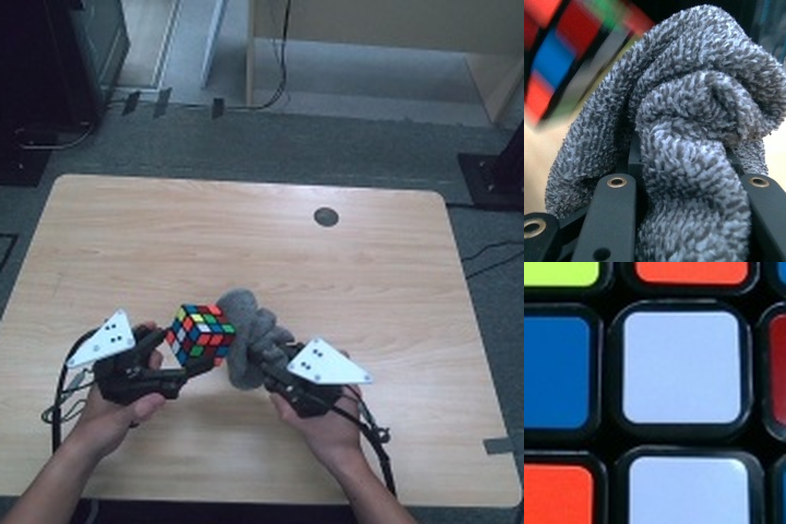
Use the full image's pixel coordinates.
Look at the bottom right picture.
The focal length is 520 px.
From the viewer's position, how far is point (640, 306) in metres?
0.077

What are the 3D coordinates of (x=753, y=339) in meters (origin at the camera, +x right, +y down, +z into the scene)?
(0.014, -0.008, 0.079)

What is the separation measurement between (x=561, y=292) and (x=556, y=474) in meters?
0.026

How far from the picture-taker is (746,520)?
0.236 ft

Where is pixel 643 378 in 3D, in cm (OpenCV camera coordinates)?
(-0.2, -0.2, 7.6)

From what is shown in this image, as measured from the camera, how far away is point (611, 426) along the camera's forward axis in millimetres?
76

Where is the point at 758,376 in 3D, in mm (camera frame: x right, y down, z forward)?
(15, -2, 78)

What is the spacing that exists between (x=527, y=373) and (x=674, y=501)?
28 millimetres

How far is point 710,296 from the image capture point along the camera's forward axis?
7.8cm

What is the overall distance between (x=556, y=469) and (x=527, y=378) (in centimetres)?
1.4

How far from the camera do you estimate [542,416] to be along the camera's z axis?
0.242 ft

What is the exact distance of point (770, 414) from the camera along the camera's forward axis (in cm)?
7.6

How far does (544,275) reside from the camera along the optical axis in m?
0.077

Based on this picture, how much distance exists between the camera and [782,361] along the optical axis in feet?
0.255

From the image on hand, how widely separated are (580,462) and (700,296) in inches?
1.16

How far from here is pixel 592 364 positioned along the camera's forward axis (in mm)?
75
